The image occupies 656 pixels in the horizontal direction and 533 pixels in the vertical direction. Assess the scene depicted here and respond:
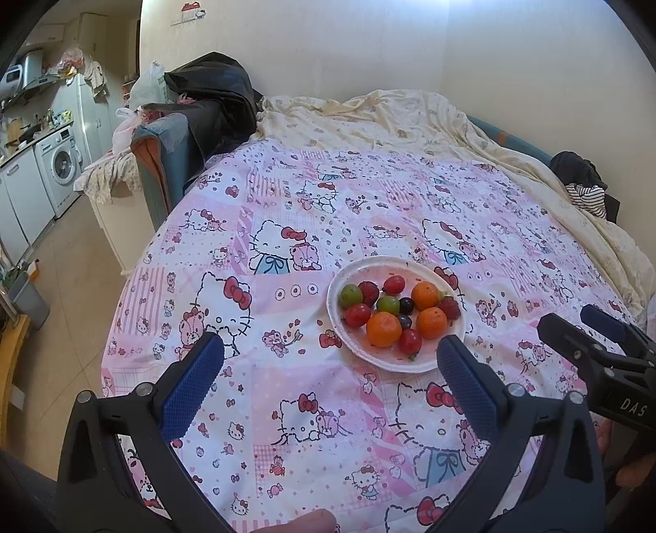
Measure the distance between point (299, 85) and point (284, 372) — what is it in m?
1.59

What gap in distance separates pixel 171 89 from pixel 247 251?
96.9cm

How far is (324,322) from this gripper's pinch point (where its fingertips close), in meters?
0.19

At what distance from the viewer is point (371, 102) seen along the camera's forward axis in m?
1.24

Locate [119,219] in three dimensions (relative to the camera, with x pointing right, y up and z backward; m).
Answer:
(-0.709, 0.146, -0.625)

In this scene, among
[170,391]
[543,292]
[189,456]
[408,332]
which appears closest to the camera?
[170,391]

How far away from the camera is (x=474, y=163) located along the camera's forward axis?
90.7 centimetres

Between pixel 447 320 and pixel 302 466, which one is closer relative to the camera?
pixel 302 466

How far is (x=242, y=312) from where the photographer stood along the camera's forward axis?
1.020 ft

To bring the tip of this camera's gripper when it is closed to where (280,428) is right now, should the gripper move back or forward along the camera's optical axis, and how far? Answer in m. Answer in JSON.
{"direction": "forward", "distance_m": 0.073}

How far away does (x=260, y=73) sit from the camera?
115.9cm

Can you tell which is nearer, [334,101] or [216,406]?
[216,406]

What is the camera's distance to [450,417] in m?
0.22

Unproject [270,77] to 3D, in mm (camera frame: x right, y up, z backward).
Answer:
(-357, 1122, -1197)

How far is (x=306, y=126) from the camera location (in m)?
1.07

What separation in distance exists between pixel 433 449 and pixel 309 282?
0.27 m

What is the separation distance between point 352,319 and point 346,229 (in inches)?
7.85

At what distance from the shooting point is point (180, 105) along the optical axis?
1.700 ft

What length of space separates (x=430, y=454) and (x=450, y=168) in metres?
0.94

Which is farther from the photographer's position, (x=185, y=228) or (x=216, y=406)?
(x=185, y=228)

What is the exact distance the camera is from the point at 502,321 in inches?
13.07

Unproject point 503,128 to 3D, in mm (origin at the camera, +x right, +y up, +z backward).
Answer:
(968, 754, -1012)

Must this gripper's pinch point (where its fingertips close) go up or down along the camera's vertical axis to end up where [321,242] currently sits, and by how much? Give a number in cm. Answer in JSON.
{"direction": "up", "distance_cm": 6.9}

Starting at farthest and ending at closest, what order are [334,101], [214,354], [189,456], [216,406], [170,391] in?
1. [334,101]
2. [216,406]
3. [189,456]
4. [214,354]
5. [170,391]

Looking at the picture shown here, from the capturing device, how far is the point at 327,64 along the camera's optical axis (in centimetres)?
120.8

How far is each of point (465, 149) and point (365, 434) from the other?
4.001 ft

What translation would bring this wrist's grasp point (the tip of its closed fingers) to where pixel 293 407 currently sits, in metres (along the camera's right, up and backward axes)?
(-0.036, -0.108, -0.088)
